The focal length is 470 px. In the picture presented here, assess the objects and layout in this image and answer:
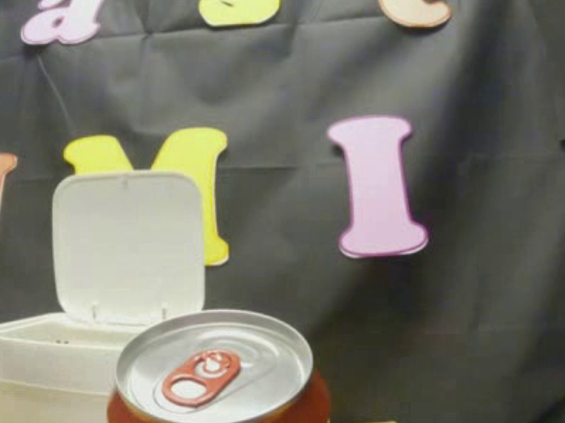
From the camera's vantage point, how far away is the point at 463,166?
0.832m

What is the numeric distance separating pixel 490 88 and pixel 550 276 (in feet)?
1.450

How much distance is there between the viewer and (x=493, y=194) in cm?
81.7

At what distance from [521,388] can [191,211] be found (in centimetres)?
74.8

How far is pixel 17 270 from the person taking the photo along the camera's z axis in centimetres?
84.0

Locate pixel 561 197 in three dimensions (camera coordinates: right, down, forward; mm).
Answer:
(562, -44, 786)

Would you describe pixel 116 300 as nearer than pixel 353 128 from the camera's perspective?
Yes

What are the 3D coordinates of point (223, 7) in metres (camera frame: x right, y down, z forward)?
(-0.126, -0.547, 0.962)

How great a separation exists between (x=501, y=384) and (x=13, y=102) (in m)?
1.287

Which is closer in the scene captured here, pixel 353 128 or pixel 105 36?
pixel 353 128

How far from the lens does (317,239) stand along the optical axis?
2.720 feet

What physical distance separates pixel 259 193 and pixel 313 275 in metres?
0.203

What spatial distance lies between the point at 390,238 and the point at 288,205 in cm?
20.1

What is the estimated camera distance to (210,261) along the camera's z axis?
0.842 metres

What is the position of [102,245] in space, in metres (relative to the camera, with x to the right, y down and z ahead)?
(-0.214, 0.044, 0.510)

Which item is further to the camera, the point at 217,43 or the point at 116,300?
the point at 217,43

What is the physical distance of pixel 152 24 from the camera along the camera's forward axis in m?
0.968

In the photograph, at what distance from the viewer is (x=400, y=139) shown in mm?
844

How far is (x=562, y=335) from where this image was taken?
2.471ft

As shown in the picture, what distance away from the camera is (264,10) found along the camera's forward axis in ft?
3.122

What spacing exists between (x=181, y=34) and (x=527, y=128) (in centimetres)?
78.3

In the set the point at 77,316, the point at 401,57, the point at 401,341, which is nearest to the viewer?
the point at 77,316

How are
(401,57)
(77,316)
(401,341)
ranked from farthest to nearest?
(401,57)
(401,341)
(77,316)
